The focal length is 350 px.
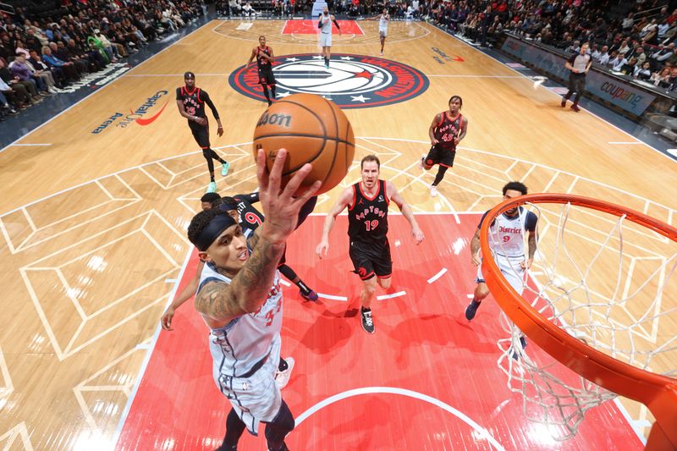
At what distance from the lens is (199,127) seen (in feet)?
18.9

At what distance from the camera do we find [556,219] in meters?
5.57

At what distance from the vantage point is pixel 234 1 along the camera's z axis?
23844 mm

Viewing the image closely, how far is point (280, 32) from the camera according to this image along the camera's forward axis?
62.1ft

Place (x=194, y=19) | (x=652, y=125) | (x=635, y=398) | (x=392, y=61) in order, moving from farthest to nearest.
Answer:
(x=194, y=19), (x=392, y=61), (x=652, y=125), (x=635, y=398)

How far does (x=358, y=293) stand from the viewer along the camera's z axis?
4.36m

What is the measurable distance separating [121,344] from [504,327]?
4.14m

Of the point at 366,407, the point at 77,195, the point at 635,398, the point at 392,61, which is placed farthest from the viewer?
the point at 392,61

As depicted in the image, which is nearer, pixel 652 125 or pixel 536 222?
pixel 536 222

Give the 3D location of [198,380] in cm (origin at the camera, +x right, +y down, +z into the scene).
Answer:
(-135, 149, 337)

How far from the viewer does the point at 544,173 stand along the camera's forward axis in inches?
272

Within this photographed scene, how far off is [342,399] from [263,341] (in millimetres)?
1449

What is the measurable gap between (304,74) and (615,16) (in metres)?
14.2

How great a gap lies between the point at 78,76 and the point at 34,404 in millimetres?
11945

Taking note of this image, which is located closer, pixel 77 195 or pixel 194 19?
pixel 77 195

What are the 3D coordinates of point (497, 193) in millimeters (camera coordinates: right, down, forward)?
(2850, -578, 6277)

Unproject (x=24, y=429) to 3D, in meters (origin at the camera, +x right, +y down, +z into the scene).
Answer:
(-2.72, 1.77, 3.03)

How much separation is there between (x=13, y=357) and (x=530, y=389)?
203 inches

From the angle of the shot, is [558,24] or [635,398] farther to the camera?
[558,24]

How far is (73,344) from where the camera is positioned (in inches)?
146

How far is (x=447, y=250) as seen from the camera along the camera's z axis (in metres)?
5.04

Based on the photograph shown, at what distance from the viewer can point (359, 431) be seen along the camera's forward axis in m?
3.01

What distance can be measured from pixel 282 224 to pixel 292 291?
10.3ft
